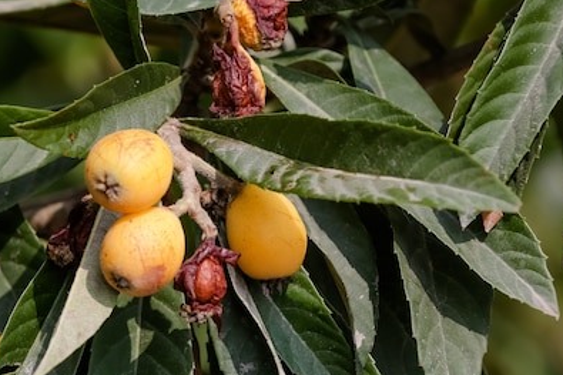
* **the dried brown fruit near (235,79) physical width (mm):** 19
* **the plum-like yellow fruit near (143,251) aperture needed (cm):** 3
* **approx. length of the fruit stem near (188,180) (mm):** 48
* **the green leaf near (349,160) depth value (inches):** 27
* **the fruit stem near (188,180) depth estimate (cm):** 73
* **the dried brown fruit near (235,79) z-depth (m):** 0.75
